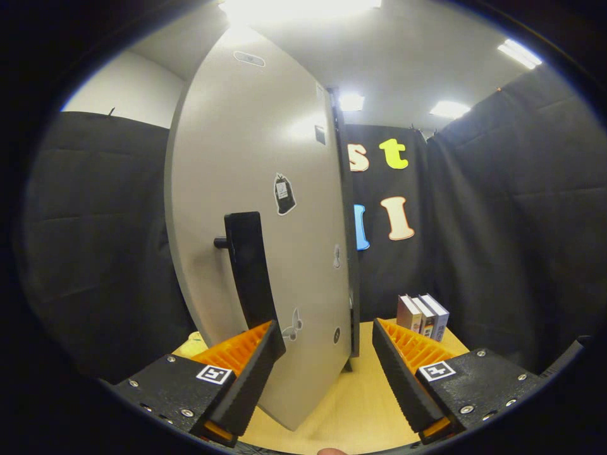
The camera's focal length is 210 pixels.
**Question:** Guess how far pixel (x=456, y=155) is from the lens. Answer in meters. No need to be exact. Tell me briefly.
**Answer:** In camera coordinates, pixel (x=456, y=155) has a depth of 0.93 meters.

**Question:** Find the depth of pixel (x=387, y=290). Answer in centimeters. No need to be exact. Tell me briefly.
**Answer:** The z-distance from the camera to pixel (x=387, y=290) is 112 centimeters.

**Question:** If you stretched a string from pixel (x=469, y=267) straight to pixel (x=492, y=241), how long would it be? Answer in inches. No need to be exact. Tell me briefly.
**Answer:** Straight-line distance, pixel (x=469, y=267) to pixel (x=492, y=241): 8 inches.

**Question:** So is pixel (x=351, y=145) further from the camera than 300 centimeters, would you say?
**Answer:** no

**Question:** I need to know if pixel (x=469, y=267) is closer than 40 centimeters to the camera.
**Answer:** no

